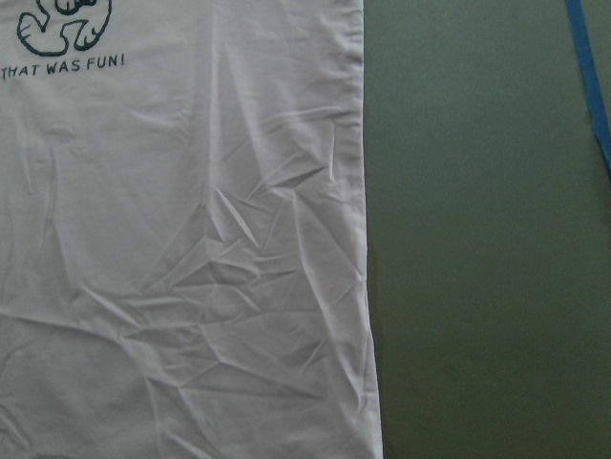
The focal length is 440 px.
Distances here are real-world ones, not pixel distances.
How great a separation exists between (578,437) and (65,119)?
0.41m

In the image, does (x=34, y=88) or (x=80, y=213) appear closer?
(x=80, y=213)

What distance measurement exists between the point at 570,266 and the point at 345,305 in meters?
0.14

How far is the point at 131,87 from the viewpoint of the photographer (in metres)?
0.34

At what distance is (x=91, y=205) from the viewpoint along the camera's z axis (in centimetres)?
32.4

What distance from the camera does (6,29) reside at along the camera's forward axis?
14.73 inches

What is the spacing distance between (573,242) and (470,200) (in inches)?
2.58

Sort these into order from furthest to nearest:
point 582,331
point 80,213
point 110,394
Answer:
point 80,213
point 110,394
point 582,331

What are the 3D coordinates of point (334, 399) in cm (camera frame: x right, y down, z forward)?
(1.7, 10.5, 27.1)

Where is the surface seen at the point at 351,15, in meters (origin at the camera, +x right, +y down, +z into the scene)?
(0.033, -0.158, 0.328)

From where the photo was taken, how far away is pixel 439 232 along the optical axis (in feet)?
0.93

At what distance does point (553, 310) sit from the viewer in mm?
264

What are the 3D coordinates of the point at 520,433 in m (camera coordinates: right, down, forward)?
(0.123, 0.118, 0.253)

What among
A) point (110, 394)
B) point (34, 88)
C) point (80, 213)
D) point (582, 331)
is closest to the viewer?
point (582, 331)

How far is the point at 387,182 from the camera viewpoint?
0.974 ft

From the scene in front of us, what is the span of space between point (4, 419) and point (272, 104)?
285 mm

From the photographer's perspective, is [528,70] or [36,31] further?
[36,31]

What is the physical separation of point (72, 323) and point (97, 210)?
8.1cm

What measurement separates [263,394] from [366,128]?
0.622ft

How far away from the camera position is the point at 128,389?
0.29 meters

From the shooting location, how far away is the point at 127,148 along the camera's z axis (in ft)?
1.08

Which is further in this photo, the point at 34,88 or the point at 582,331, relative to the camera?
the point at 34,88

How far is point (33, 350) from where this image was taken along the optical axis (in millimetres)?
307
